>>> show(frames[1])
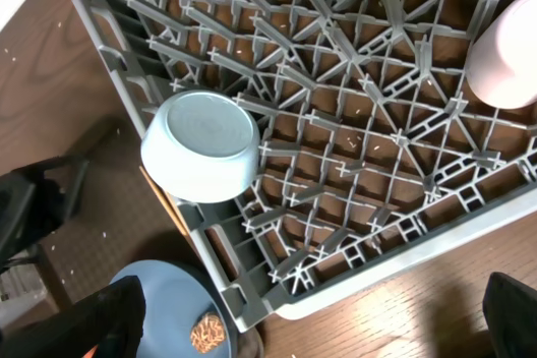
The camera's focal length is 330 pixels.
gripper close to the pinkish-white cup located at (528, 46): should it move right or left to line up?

right

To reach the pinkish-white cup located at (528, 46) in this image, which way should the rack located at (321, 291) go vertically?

up

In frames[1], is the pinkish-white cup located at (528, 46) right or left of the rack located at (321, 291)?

right

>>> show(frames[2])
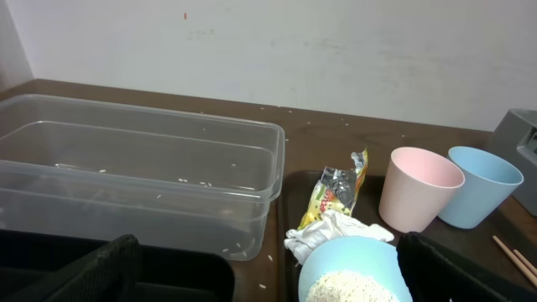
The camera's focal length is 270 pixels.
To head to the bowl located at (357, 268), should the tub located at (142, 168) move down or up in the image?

down

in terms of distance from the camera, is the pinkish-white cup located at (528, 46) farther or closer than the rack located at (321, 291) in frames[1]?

closer

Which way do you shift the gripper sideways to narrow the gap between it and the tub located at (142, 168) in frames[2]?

left

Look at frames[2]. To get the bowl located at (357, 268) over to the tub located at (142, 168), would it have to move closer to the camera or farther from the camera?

farther

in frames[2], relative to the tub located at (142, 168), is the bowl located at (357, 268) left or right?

right

